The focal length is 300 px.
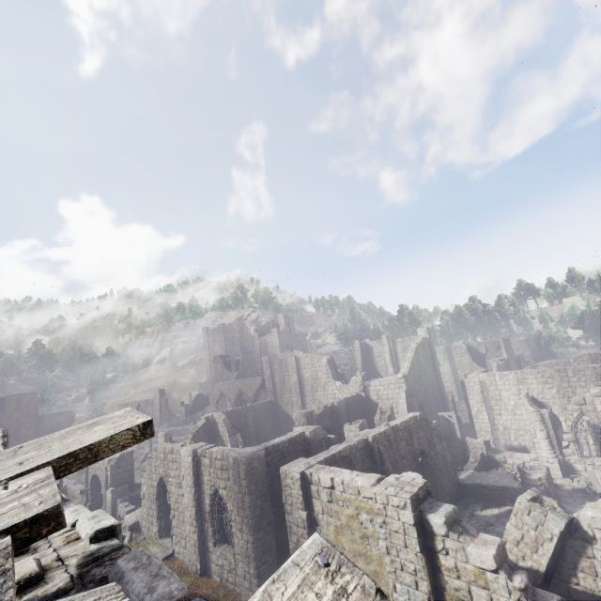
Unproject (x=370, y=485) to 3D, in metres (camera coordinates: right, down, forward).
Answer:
(2.25, 5.94, 9.67)

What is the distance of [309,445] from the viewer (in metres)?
17.6

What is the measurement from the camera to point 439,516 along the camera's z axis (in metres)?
8.13

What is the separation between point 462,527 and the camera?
8.17m

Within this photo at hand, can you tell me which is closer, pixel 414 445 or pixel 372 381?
pixel 414 445

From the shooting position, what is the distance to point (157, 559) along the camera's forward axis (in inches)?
83.7

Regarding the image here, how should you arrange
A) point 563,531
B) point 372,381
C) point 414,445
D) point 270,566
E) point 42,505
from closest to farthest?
point 42,505 → point 563,531 → point 270,566 → point 414,445 → point 372,381

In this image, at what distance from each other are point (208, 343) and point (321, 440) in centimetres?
6152

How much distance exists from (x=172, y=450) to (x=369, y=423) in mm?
20081

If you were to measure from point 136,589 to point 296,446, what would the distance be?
661 inches

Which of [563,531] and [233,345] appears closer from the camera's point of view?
[563,531]

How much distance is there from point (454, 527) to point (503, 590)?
1.40 metres

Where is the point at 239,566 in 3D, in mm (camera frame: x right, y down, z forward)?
(-2831, 12445, 14047)

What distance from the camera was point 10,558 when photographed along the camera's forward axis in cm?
128

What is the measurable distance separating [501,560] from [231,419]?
32602 millimetres

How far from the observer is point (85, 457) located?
2133mm

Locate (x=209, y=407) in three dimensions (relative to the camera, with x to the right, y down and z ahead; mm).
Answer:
(-14758, 17358, 48938)

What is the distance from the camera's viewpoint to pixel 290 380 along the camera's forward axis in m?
40.0

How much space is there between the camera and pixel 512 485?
58.2 feet

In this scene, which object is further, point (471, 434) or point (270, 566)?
point (471, 434)

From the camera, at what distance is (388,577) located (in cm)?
880

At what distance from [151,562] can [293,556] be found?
1.61 meters

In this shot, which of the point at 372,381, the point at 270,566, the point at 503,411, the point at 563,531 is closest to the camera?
the point at 563,531
